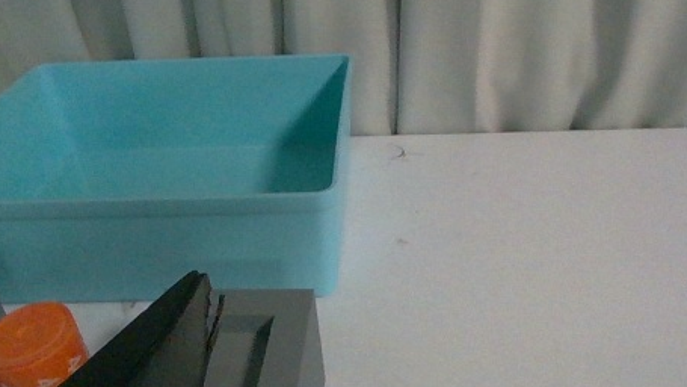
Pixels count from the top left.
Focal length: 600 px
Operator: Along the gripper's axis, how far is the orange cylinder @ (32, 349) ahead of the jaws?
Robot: 14.1 centimetres
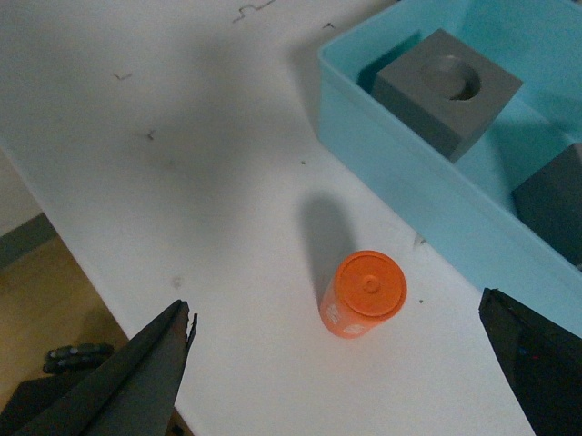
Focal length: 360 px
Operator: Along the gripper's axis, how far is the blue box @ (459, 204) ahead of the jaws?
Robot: 14.8 centimetres
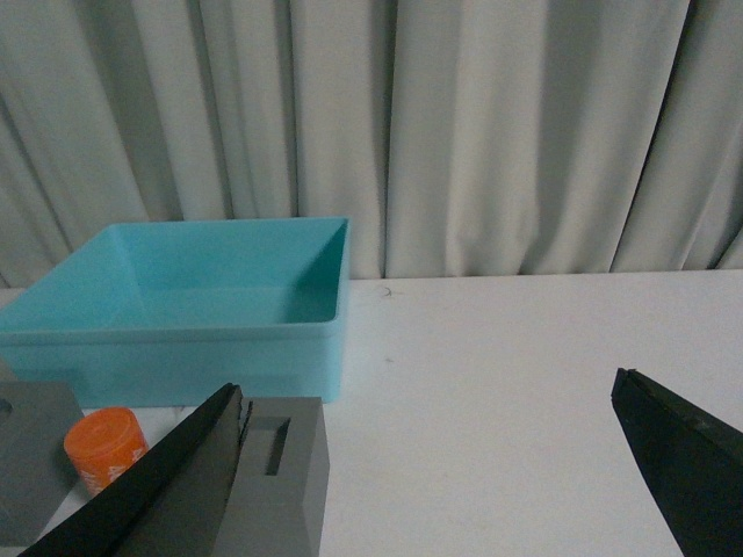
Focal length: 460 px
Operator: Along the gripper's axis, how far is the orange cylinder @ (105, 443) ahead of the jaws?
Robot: 14.1 centimetres
